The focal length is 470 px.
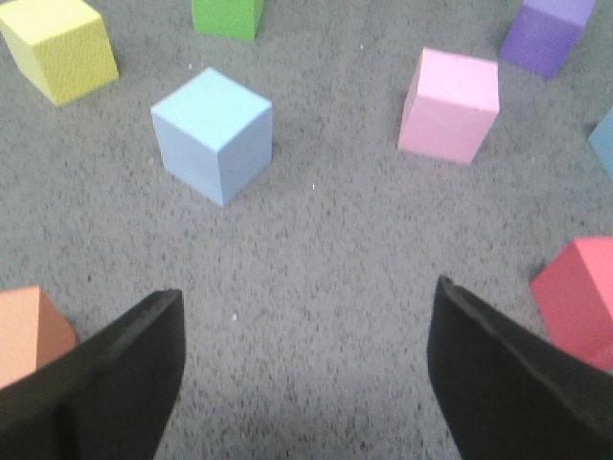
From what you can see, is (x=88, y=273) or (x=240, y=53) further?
(x=240, y=53)

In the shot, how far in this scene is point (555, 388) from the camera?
0.070m

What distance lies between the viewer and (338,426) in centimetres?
26.9

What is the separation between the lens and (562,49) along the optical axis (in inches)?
17.88

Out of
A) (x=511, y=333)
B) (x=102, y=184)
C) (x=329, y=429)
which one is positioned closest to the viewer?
(x=511, y=333)

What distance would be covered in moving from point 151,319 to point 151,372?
10 millimetres

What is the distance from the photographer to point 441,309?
10.9 centimetres

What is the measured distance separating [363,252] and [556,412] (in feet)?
0.890

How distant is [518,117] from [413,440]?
0.311 m

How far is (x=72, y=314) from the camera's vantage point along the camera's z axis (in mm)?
295

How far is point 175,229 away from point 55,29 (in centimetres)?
18.3

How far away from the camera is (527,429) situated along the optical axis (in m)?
0.076

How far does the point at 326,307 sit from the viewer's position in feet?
1.024

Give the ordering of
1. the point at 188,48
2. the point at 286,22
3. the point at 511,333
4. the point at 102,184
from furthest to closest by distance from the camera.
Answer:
the point at 286,22 → the point at 188,48 → the point at 102,184 → the point at 511,333

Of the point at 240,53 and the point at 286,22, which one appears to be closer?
the point at 240,53

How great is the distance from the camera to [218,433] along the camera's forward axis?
0.860 ft

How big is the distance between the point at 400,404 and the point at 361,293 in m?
0.073

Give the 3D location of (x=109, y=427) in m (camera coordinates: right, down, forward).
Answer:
(-0.033, 0.036, 0.078)

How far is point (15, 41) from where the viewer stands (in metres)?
0.372

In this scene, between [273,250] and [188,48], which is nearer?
[273,250]

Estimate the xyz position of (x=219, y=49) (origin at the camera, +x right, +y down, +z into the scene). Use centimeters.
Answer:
(-8.6, -15.7, 46.5)

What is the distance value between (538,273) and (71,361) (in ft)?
1.105

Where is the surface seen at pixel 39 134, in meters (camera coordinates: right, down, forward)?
(-0.214, -0.059, 0.380)
